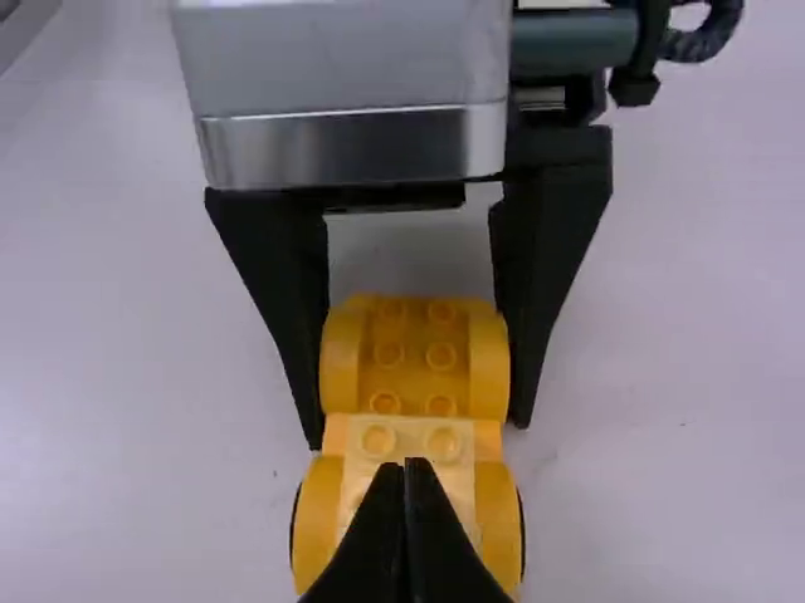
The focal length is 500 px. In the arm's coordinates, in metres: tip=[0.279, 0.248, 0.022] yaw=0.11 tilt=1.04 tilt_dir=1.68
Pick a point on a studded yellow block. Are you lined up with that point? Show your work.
Studded yellow block: pixel (411, 367)
Spot straight below the gripper: (410, 539)
Error right in the image: about 0.001 m
Error up in the image: about 0.039 m
Image right, in the arm's axes = (cos(yaw), sin(yaw)) = (cos(0.11), sin(0.11)) = (0.994, 0.110)
Image up, in the arm's axes = (-sin(yaw), cos(yaw)) = (-0.110, 0.994)
Move = error right * image right + error up * image up = 0.001 * (0.994, 0.110) + 0.039 * (-0.110, 0.994) = (-0.003, 0.039) m
Target = tip + move = (0.279, 0.248) + (-0.003, 0.039) = (0.276, 0.287) m
Distance to move = sqrt((-0.003)^2 + 0.039^2) = 0.039 m
Lined up (within 0.02 m)? 0.039 >= 0.02, so no
